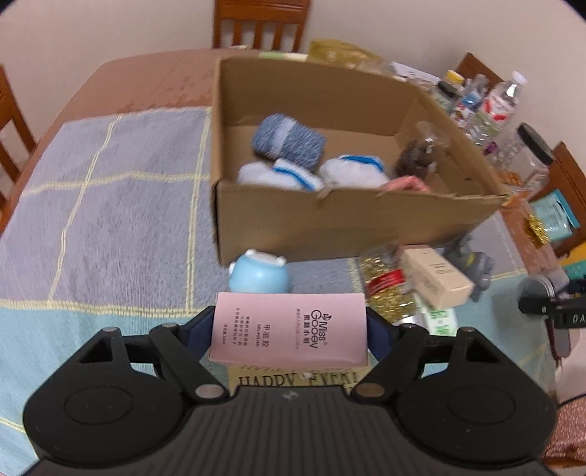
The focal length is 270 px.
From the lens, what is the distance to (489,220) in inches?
13.87

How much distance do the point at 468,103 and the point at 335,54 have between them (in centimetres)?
29.8

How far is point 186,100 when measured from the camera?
0.370 metres

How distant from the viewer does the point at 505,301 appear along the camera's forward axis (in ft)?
0.911

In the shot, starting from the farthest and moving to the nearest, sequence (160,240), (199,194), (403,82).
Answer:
(403,82) → (199,194) → (160,240)

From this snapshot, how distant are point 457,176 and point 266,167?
0.236 m

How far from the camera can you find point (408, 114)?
0.355 metres

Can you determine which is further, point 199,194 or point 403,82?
point 403,82

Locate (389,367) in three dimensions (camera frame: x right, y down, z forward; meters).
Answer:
(0.029, 0.035, 0.069)

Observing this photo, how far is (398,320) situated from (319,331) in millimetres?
109

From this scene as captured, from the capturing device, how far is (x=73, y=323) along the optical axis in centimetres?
17.4

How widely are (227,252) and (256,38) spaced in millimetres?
1093

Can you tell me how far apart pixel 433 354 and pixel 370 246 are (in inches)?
6.40

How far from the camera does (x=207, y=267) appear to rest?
0.233m

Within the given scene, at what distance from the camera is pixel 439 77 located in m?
1.131

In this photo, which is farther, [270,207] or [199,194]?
[199,194]

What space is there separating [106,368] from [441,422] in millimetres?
86

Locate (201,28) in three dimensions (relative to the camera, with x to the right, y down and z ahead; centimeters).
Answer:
(-36.1, -89.0, 81.1)

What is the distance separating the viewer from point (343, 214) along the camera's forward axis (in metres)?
0.185

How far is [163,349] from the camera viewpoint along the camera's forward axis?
7.7 centimetres

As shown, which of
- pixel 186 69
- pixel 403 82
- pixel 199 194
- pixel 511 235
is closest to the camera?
pixel 199 194

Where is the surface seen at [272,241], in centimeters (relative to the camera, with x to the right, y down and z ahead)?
(-1.3, -0.4, 20.4)

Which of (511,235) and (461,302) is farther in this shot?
(511,235)
